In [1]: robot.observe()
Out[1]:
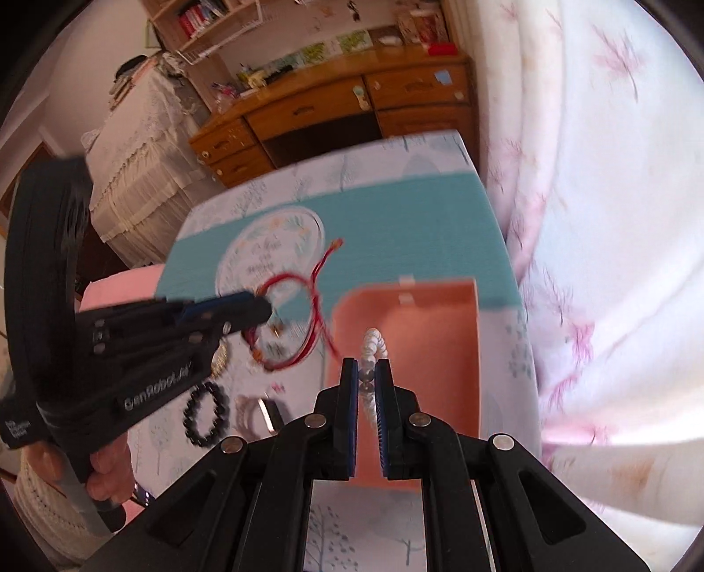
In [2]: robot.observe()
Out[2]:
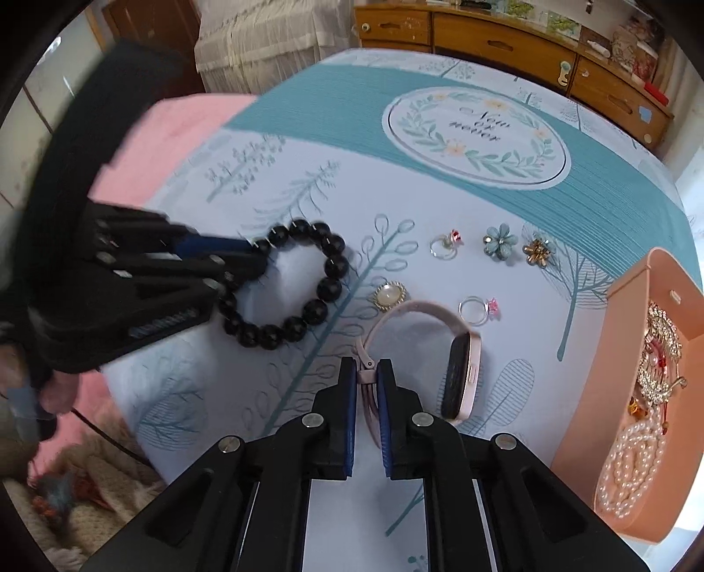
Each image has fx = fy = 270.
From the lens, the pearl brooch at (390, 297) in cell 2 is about 15.7 cm away.
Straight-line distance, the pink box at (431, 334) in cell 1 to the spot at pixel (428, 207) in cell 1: 18.5 cm.
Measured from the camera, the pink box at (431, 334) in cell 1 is 26.7 cm away.
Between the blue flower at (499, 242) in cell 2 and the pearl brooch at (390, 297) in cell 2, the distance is 8.1 cm.
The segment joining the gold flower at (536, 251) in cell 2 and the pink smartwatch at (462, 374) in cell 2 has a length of 10.5 cm.
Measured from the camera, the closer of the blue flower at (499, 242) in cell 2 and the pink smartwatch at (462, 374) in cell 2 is the pink smartwatch.
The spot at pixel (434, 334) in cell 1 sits 26.6 cm from the camera.
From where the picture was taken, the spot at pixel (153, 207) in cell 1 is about 114.1 cm away.
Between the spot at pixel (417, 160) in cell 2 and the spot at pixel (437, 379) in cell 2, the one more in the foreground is the spot at pixel (437, 379) in cell 2.
